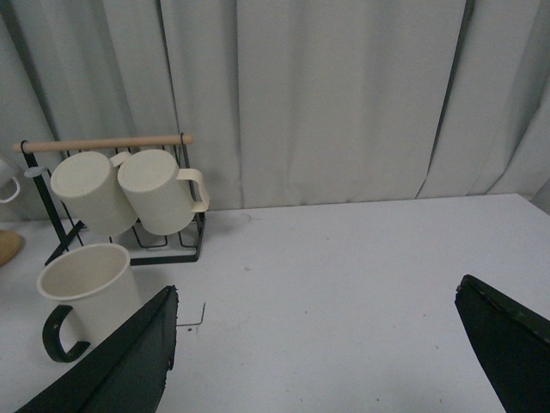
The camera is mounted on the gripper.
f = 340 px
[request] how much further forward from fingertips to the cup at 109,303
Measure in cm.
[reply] 19.1 centimetres.
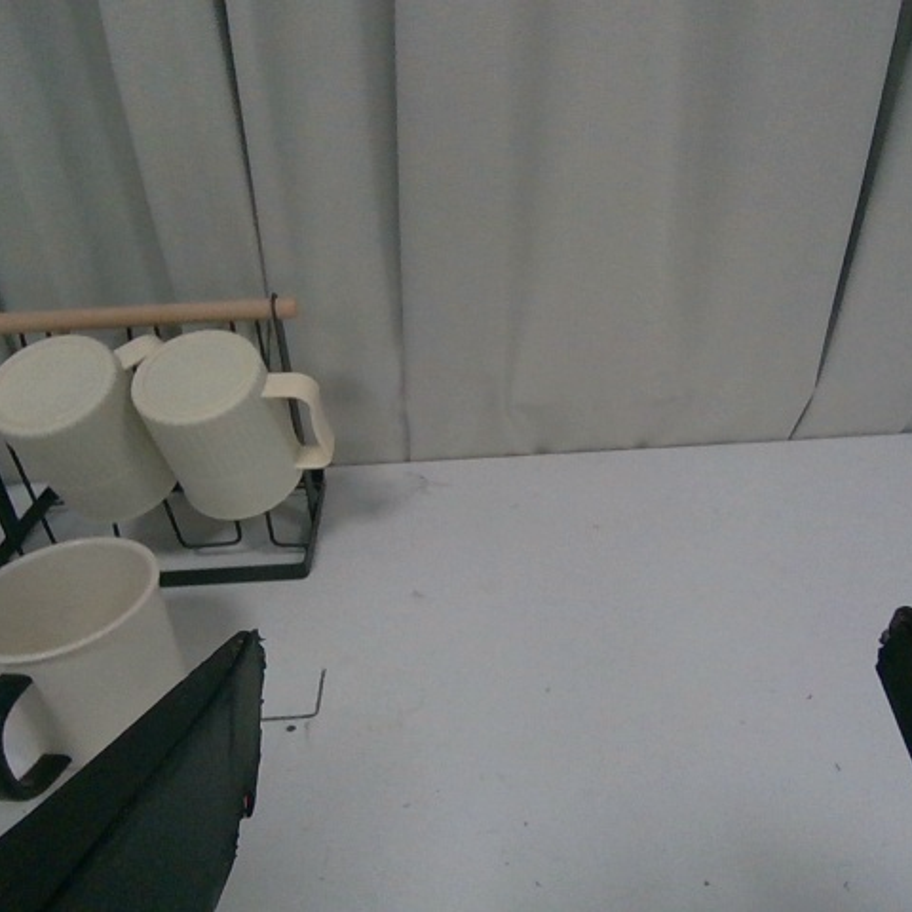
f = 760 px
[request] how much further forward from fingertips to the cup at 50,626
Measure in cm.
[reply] 24.2 centimetres.
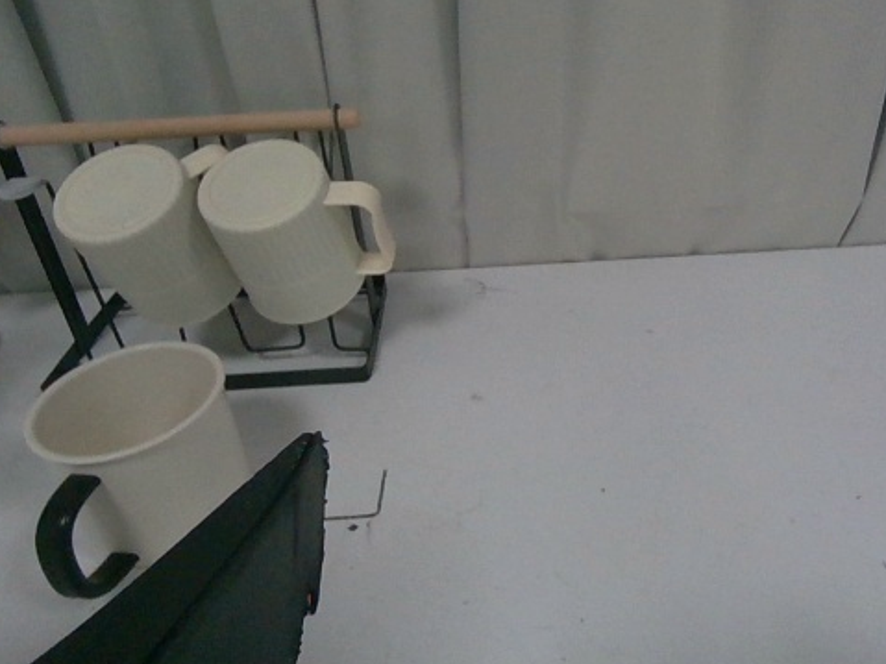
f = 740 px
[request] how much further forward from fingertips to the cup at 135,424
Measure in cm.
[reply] 24.9 centimetres.
